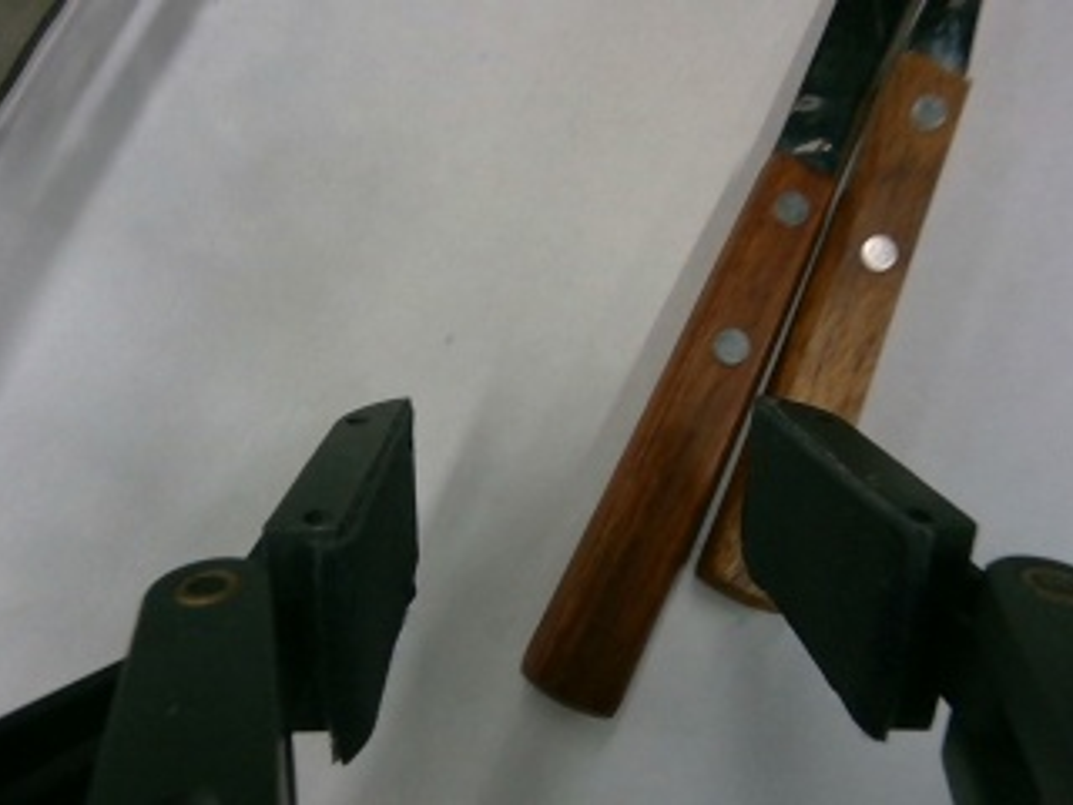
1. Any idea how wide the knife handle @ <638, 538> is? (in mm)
Looks like 14 millimeters.
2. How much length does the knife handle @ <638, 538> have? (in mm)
Maybe 98 millimeters.
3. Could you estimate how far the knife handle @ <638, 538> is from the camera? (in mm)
115 millimeters from the camera.
